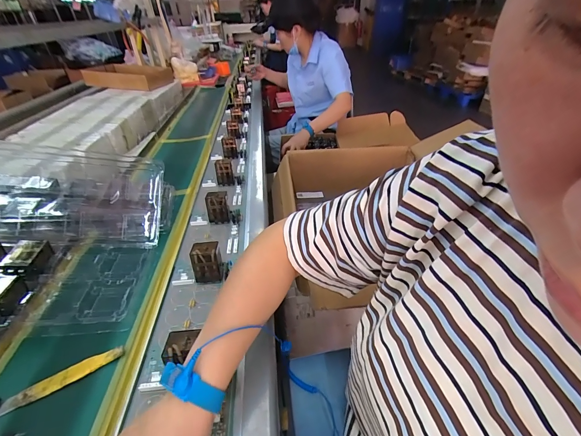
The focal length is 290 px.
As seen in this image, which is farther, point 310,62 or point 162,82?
point 162,82

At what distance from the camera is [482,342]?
0.190 meters

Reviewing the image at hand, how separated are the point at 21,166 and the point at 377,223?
0.825 meters

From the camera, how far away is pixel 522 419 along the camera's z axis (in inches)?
6.35

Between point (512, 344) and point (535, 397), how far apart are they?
0.092ft

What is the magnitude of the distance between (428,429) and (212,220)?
0.516 m

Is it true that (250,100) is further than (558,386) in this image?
Yes

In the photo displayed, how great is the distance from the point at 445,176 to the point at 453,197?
19mm

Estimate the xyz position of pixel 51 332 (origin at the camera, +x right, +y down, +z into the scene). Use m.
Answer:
(-0.319, 0.153, 0.382)

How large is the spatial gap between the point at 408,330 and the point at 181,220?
1.646 ft

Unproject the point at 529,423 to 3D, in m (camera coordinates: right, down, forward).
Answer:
(0.132, 0.113, 0.158)

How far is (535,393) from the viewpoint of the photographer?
0.160m

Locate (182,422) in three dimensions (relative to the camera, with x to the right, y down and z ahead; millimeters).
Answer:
(-97, 183, 255)

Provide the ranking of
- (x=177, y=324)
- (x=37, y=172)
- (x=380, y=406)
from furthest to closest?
(x=37, y=172)
(x=177, y=324)
(x=380, y=406)

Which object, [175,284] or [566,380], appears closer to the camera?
[566,380]

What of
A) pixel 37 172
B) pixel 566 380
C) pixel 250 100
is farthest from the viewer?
pixel 250 100

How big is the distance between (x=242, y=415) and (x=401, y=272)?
237mm

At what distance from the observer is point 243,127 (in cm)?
105.9

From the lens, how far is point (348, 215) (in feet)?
1.001

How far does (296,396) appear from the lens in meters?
0.472

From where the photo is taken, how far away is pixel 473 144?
0.228 metres

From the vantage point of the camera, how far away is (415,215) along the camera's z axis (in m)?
0.245

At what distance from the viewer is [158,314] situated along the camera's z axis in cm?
43.9
